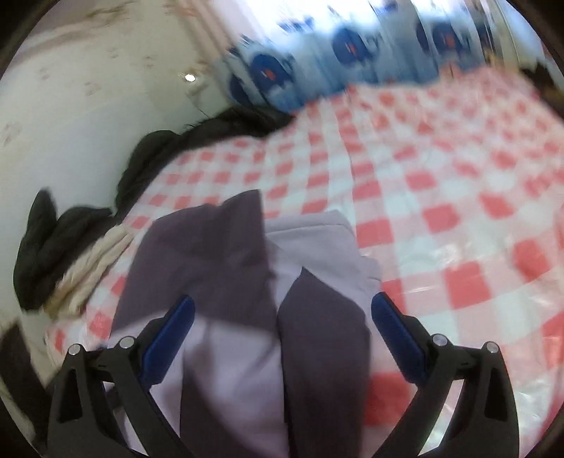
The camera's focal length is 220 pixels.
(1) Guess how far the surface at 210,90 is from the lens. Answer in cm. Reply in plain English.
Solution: Seen from the camera, the surface at 210,90 lies at a depth of 93 cm.
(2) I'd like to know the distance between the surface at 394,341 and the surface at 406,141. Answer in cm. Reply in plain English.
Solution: Going straight from the surface at 394,341 to the surface at 406,141 covers 53 cm.
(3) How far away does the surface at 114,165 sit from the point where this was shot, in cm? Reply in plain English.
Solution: From the lens, the surface at 114,165 is about 72 cm away.
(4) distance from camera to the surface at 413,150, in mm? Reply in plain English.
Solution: In this image, the depth of the surface at 413,150 is roughly 402 mm.
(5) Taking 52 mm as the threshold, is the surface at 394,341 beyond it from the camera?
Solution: yes
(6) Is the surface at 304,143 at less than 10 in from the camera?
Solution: no
